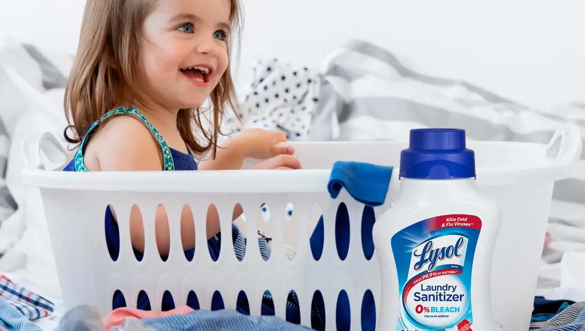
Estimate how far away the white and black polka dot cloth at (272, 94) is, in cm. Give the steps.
Edge pixels: (227, 114), (315, 113)
Real size ~ 16.9 cm
Apparent size = sqrt((315 - 227)**2 + (114 - 113)**2) = 88 px
Focal length ~ 1320 px
Depth = focal length * real size / apparent size = 1320 * 16.9 / 88 = 253.5 cm
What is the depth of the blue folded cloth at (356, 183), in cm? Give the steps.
Edge pixels: (330, 174), (388, 187)
Real size ~ 6.2 cm
Apparent size = sqrt((388 - 330)**2 + (187 - 174)**2) = 59 px
Depth = focal length * real size / apparent size = 1320 * 6.2 / 59 = 138.7 cm
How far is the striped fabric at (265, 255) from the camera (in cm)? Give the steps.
Edge pixels: (233, 223), (324, 330)
Real size ~ 17.1 cm
Apparent size = sqrt((324 - 233)**2 + (330 - 223)**2) = 140 px
Depth = focal length * real size / apparent size = 1320 * 17.1 / 140 = 161.2 cm
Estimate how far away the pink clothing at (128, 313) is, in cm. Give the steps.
Edge pixels: (103, 325), (188, 306)
Real size ~ 9.1 cm
Apparent size = sqrt((188 - 103)**2 + (325 - 306)**2) = 87 px
Depth = focal length * real size / apparent size = 1320 * 9.1 / 87 = 138.1 cm
